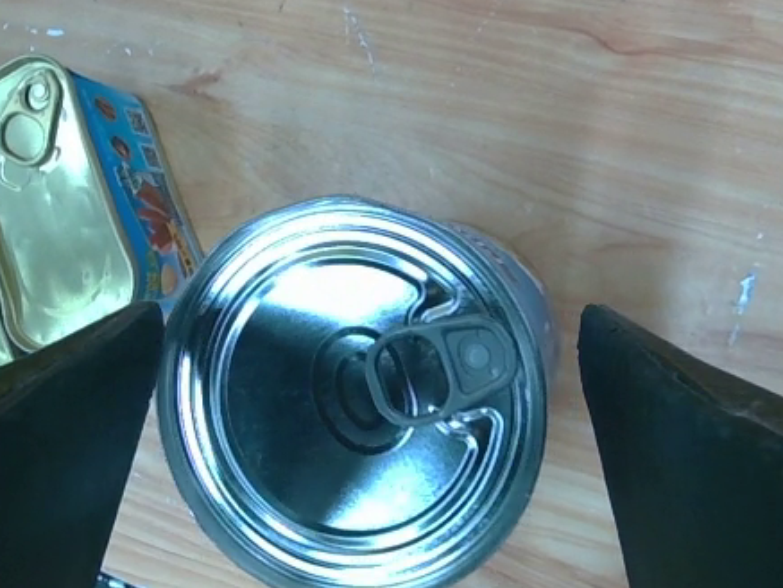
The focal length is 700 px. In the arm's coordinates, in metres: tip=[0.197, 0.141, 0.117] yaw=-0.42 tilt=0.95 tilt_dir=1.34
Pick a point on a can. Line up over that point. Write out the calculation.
Can: at (361, 348)
Going straight down, the gripper lands at: (367, 323)
Offset right in the image ≈ -0.001 m
Offset up in the image ≈ -0.005 m
Image right, in the arm's axes = (cos(yaw), sin(yaw)) = (cos(-0.42), sin(-0.42)) = (0.913, -0.408)
Image up, in the arm's axes = (-sin(yaw), cos(yaw)) = (0.408, 0.913)
Move = offset right × image right + offset up × image up = -0.001 × (0.913, -0.408) + (-0.005) × (0.408, 0.913) = (-0.003, -0.004) m
Target = tip + move = (0.197, 0.141) + (-0.003, -0.004) = (0.194, 0.137) m
Distance to move = √((-0.003)² + (-0.004)²) = 0.005 m
Already lined up (within 0.02 m)? 0.005 < 0.02, so yes
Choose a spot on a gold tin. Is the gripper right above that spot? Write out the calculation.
Gold tin: at (86, 232)
Going straight down, the gripper lands at: (367, 323)
Offset right in the image ≈ -0.116 m
Offset up in the image ≈ 0.024 m
Image right, in the arm's axes = (cos(yaw), sin(yaw)) = (cos(-0.42), sin(-0.42)) = (0.913, -0.408)
Image up, in the arm's axes = (-sin(yaw), cos(yaw)) = (0.408, 0.913)
Move = offset right × image right + offset up × image up = -0.116 × (0.913, -0.408) + 0.024 × (0.408, 0.913) = (-0.096, 0.069) m
Target = tip + move = (0.197, 0.141) + (-0.096, 0.069) = (0.101, 0.210) m
Distance to move = √((-0.096)² + 0.069²) = 0.118 m
Lined up (within 0.02 m)? 0.118 ≥ 0.02, so no
